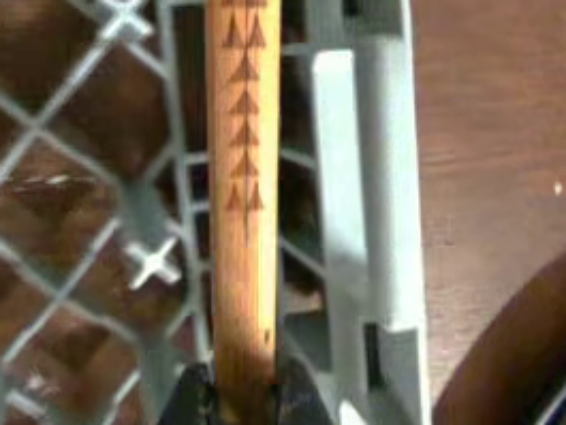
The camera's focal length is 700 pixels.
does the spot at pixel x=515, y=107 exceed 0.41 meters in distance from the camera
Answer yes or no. no
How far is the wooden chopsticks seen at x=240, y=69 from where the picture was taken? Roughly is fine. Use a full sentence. Seen from the camera, the wooden chopsticks seen at x=240, y=69 lies at a depth of 0.08 meters.
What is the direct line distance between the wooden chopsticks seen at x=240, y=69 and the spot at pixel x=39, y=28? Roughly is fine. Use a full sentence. Going straight from the wooden chopsticks seen at x=240, y=69 to the spot at pixel x=39, y=28 covers 0.17 meters.
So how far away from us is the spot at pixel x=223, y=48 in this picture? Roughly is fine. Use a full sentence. In camera coordinates, the spot at pixel x=223, y=48 has a depth of 0.08 meters.
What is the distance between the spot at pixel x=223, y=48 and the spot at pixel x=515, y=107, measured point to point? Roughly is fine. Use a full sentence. The actual distance between the spot at pixel x=223, y=48 and the spot at pixel x=515, y=107 is close to 0.22 meters.
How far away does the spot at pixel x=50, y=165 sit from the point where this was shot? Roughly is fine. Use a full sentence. From where the picture was taken, the spot at pixel x=50, y=165 is about 0.23 meters away.
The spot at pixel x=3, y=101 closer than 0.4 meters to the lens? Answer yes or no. yes
